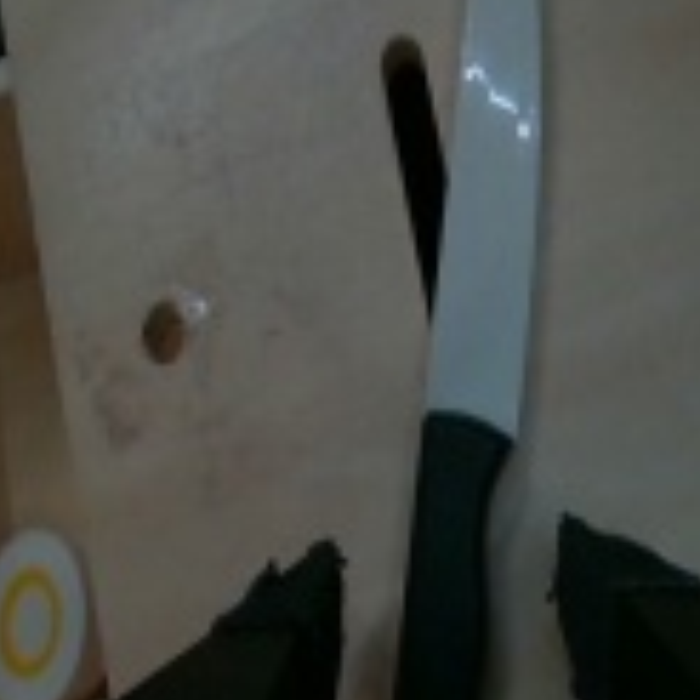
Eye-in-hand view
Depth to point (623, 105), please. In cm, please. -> It's about 15.9 cm away.
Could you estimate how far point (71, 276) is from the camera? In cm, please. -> Around 17.8 cm.
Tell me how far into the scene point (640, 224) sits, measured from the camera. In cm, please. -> It's 15.5 cm away.
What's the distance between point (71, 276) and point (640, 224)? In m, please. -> Around 0.107 m.
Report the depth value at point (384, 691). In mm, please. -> That's 153 mm.
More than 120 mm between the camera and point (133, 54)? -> Yes
